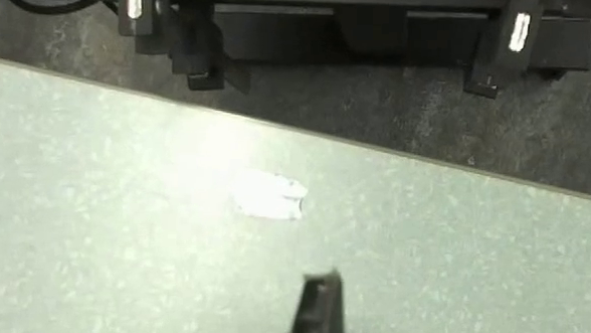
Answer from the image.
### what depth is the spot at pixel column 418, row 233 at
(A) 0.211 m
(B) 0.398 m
B

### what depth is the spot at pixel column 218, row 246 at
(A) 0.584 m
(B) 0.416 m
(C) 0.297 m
B

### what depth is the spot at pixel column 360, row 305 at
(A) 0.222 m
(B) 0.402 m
B

